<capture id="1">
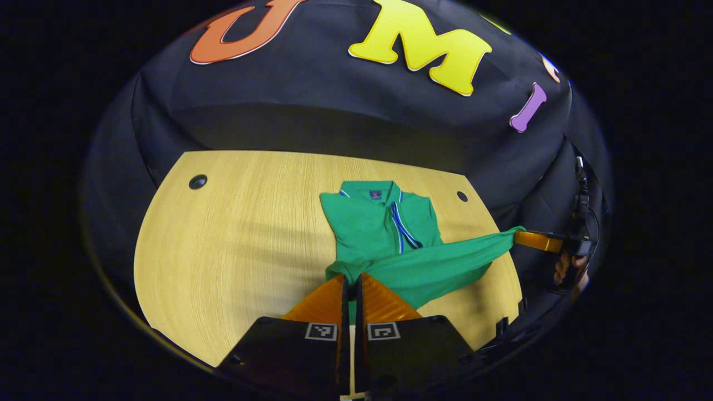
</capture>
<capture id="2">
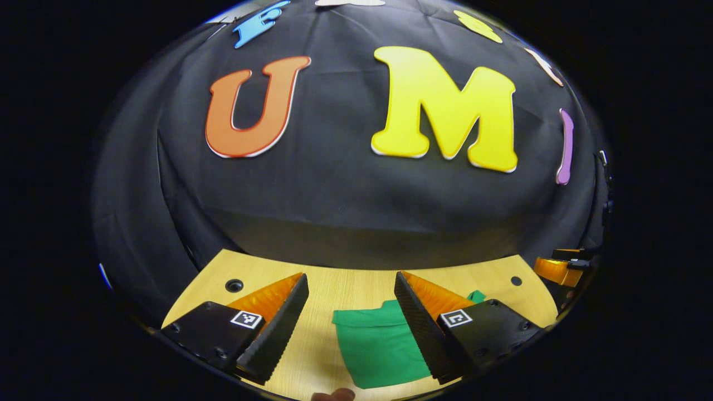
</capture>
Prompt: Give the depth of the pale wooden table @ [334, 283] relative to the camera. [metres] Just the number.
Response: 0.426

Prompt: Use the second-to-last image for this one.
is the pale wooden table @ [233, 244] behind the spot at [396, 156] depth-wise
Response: no

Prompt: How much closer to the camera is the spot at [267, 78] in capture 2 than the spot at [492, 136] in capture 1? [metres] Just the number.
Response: 0.152

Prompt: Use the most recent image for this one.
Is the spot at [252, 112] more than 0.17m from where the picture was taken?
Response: yes

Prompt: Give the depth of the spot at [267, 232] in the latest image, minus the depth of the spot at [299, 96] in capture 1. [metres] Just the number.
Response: 0.083

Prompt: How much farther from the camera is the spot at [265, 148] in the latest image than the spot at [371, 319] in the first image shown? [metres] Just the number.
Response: 0.243

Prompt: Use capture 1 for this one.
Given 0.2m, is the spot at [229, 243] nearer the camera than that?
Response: no

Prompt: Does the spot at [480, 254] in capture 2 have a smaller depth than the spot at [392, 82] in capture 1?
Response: no

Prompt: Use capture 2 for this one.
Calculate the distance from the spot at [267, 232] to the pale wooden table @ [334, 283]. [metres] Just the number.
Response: 0.232

